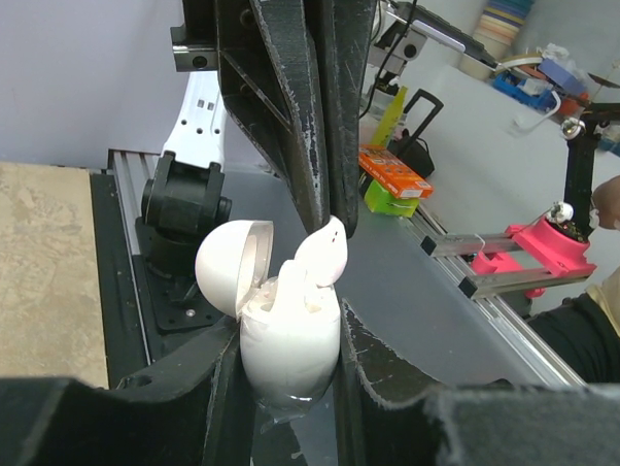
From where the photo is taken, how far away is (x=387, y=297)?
603 millimetres

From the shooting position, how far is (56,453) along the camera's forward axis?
0.033m

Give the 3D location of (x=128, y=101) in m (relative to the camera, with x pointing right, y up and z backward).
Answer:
(-0.289, 0.208, -0.641)

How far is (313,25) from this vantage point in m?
0.123

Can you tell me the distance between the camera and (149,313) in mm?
444

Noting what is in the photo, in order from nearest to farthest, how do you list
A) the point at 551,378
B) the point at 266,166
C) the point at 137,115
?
the point at 551,378 → the point at 137,115 → the point at 266,166

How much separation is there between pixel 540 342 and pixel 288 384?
2.246 ft

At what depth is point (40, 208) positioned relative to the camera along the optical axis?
1.703 ft

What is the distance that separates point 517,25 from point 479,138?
78.9 centimetres

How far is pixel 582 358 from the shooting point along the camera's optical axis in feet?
2.562

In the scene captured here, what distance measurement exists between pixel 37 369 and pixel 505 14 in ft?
9.621

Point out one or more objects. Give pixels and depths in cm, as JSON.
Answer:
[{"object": "white charging case", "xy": [288, 341], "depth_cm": 8.8}]

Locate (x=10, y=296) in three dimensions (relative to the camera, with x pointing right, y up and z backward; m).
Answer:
(-0.300, -0.064, -0.404)

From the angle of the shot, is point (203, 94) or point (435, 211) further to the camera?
point (435, 211)

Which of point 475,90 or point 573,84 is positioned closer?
point 573,84

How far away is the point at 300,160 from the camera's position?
12.9 cm

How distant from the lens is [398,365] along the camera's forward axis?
3.18 inches

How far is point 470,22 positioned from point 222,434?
3070mm
